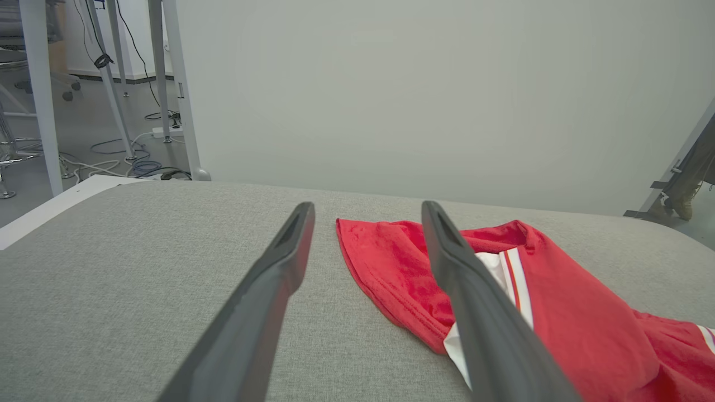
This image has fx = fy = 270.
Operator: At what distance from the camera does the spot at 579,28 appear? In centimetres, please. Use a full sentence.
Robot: The distance from the camera to the spot at 579,28 is 50.5 cm.
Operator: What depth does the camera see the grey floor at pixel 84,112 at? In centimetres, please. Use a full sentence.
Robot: Seen from the camera, the grey floor at pixel 84,112 lies at a depth of 168.2 cm.
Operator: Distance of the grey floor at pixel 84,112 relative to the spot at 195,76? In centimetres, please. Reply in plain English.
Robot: Straight-line distance, the spot at 195,76 to the grey floor at pixel 84,112: 179.4 cm.
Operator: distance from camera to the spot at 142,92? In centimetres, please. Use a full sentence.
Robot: From the lens, the spot at 142,92 is about 221.1 cm away.
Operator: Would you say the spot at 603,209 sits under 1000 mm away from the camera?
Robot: yes
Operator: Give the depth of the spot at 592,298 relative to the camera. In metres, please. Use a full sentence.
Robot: The estimated depth of the spot at 592,298 from the camera is 0.222 m.
